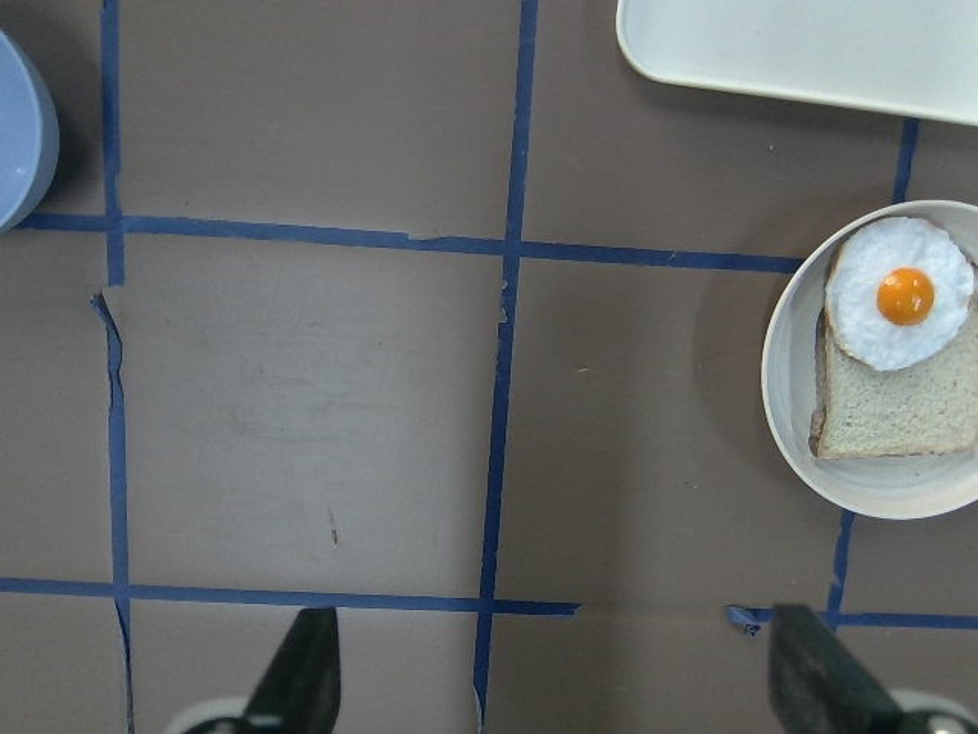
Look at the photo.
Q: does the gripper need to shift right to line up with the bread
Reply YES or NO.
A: YES
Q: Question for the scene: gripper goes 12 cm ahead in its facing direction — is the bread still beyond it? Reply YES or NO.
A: YES
